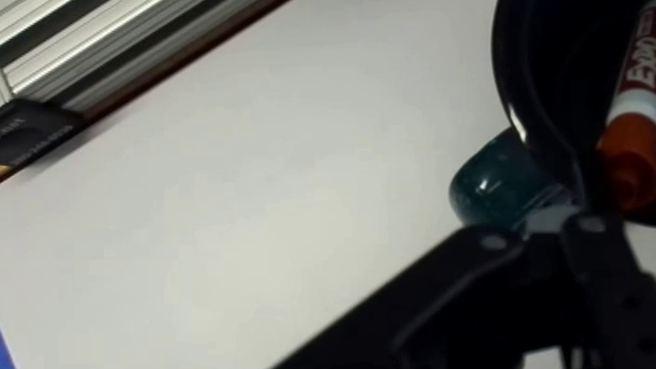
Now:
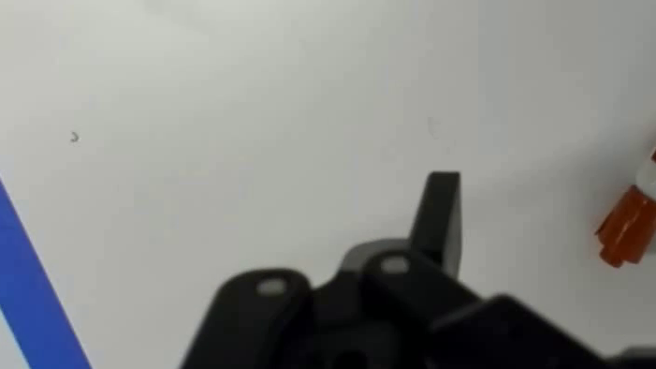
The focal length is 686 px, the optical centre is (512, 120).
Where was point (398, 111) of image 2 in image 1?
out of view
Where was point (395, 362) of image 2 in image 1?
on the gripper
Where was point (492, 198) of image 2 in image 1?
out of view
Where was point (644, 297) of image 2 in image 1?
out of view
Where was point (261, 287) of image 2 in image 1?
on the gripper
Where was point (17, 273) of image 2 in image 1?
out of view
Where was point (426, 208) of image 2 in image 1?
on the gripper
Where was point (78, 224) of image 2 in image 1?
out of view
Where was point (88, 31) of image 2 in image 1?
out of view
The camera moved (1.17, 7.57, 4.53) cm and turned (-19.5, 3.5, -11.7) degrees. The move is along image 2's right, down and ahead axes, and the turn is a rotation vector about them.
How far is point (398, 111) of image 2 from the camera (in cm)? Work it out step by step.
In image 1: out of view, so can't triangulate
Estimated depth ≈ 25.3 cm
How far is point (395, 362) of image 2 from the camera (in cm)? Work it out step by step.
In image 1: it moves with the camera, so can't triangulate
Estimated depth ≈ 11.6 cm
